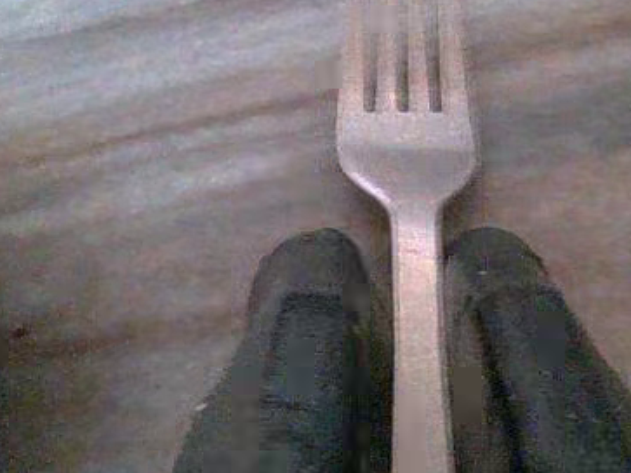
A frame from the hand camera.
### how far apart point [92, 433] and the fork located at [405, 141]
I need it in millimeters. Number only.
65

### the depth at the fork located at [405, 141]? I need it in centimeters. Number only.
11

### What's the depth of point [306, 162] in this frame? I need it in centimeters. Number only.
12

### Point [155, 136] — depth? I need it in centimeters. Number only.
13

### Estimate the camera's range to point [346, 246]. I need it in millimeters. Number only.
100

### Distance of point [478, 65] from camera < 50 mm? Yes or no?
no

